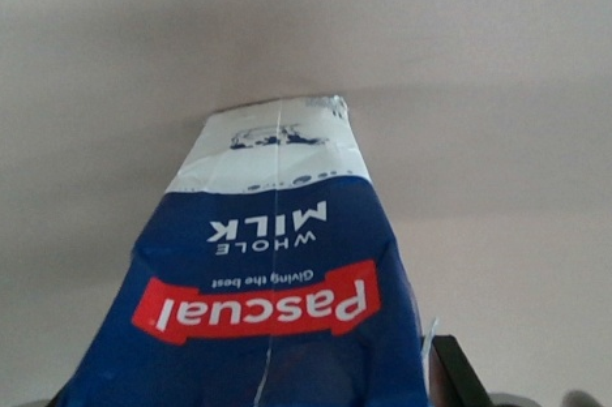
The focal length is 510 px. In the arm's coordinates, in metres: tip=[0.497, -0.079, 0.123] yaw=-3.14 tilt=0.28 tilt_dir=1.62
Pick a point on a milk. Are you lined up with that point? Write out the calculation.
Milk: at (265, 290)
Spot straight below the gripper: (288, 186)
Error right in the image ~ -0.001 m
Error up in the image ~ 0.043 m (measured in the arm's xy plane; from this camera angle, the point appears below the landing spot)
Image right, in the arm's axes = (cos(yaw), sin(yaw)) = (cos(-3.14), sin(-3.14)) = (-1.000, -0.002)
Image up, in the arm's axes = (-sin(yaw), cos(yaw)) = (0.002, -1.000)
Move = error right * image right + error up * image up = -0.001 * (-1.000, -0.002) + 0.043 * (0.002, -1.000) = (0.001, -0.043) m
New position = tip + move = (0.497, -0.079) + (0.001, -0.043) = (0.498, -0.122) m
Length of the move = sqrt(0.001**2 + (-0.043)**2) = 0.043 m
Lined up (within 0.02 m)? 0.043 >= 0.02, so no
